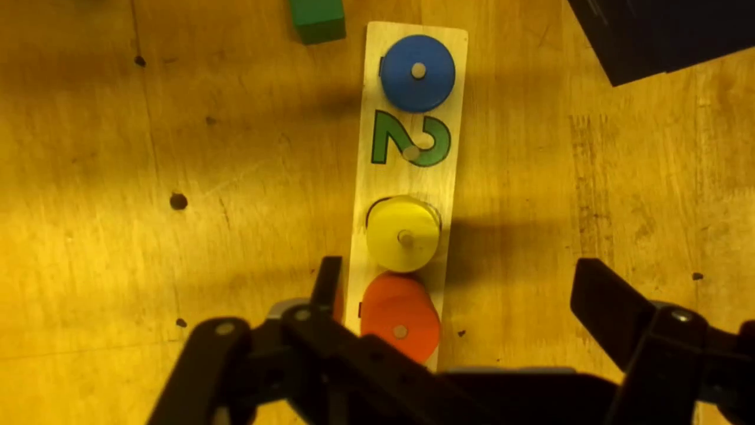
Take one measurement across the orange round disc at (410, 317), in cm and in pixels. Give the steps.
True size ≈ 4.2 cm
Edge pixels: (364, 294), (440, 332)
Apparent size = √((440 − 364)² + (332 − 294)²) = 85 px
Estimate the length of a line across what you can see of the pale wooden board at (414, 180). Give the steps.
True size ≈ 5.4 cm
Edge pixels: (356, 176), (454, 184)
Apparent size = √((454 − 356)² + (184 − 176)²) = 98 px
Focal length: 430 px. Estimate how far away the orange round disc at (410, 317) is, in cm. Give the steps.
Distance from the camera = focal length × true size / apparent size = 430 × 4.2 / 85 = 21.2 cm
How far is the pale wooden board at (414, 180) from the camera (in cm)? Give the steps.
Distance from the camera = focal length × true size / apparent size = 430 × 5.4 / 98 = 23.7 cm
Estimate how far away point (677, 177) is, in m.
0.248
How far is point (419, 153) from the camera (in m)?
0.234
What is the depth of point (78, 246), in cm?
24.1
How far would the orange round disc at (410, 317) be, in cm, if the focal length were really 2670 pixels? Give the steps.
Distance from the camera = focal length × true size / apparent size = 2670 × 4.2 / 85 = 131.9 cm
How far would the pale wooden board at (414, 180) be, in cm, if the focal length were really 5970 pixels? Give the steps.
Distance from the camera = focal length × true size / apparent size = 5970 × 5.4 / 98 = 329.0 cm
